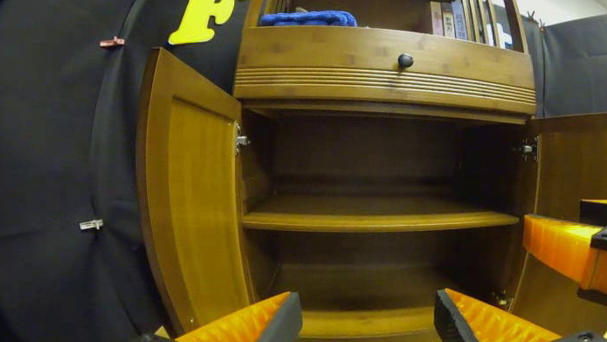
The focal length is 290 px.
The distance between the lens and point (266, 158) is 27 inches.
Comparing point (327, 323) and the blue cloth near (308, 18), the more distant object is point (327, 323).
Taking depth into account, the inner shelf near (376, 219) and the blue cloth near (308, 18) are 18 inches apart.
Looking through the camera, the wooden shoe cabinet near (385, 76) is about 16 inches away.
